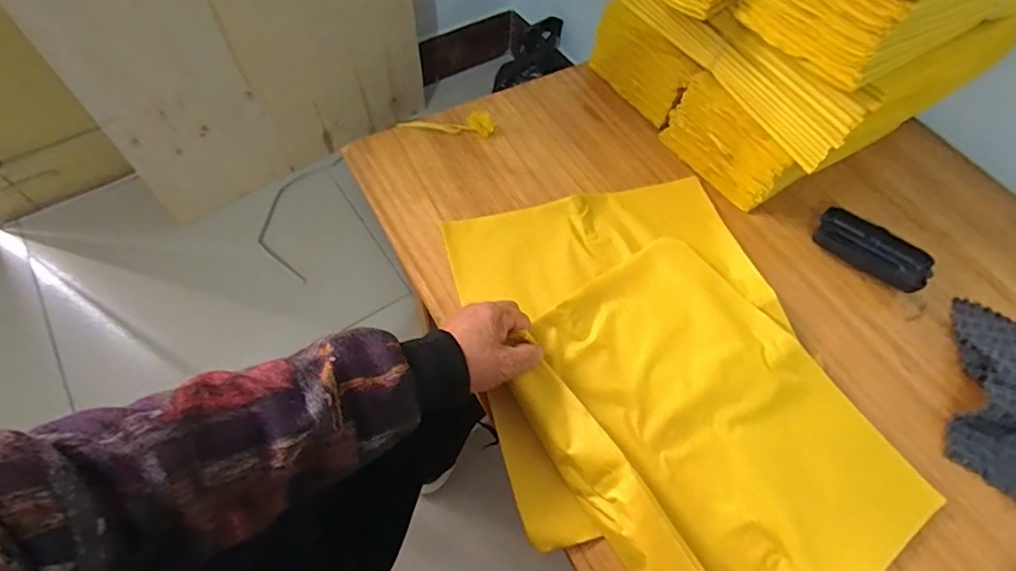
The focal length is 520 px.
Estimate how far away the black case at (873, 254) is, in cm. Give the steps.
Endpoints: (818, 221), (931, 278)
Physical size ≈ 13.3 cm
Size in the image = sqrt((931 - 818)^2 + (278 - 221)^2) = 127 px
Distance from the camera = focal length * physical size / size in the image = 520 * 13.3 / 127 = 54.5 cm
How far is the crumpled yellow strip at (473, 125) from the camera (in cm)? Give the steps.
Endpoints: (397, 124), (495, 131)
Physical size ≈ 11.5 cm
Size in the image = sqrt((495 - 397)^2 + (131 - 124)^2) = 98 px
Distance from the camera = focal length * physical size / size in the image = 520 * 11.5 / 98 = 61.0 cm
